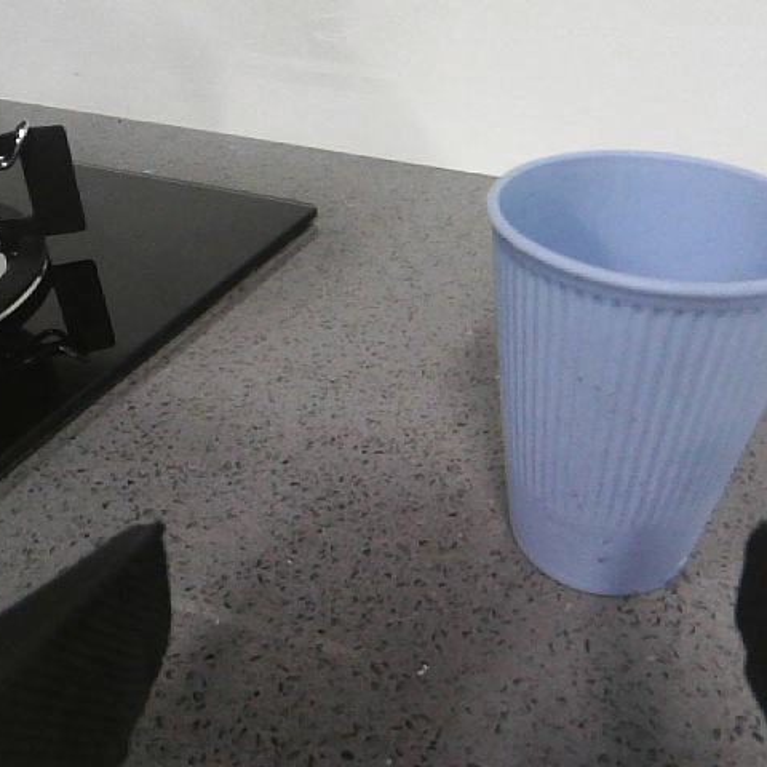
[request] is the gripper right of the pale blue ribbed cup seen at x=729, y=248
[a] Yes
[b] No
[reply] [b] No
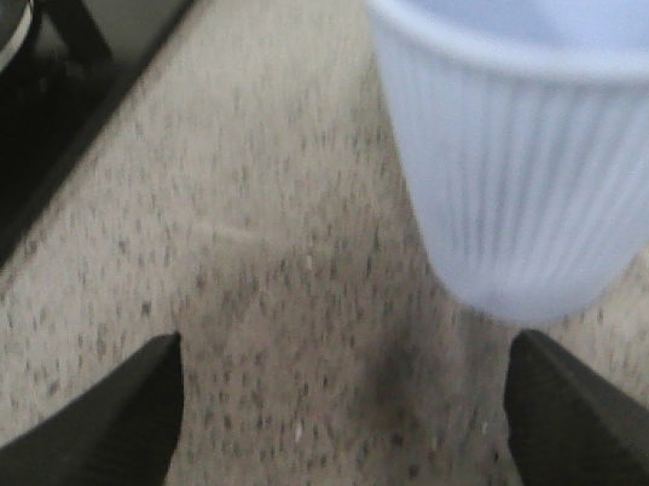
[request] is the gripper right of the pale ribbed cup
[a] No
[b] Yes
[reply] [a] No
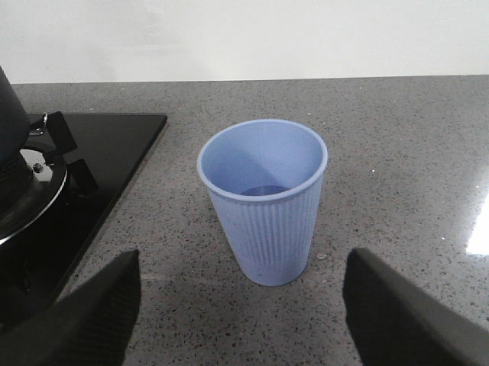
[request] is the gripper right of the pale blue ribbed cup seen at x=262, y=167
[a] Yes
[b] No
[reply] [b] No
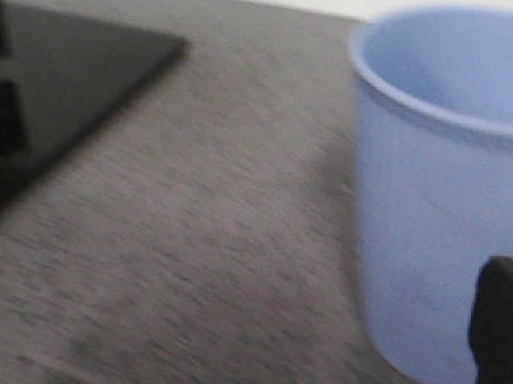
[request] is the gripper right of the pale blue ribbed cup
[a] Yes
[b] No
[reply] [b] No
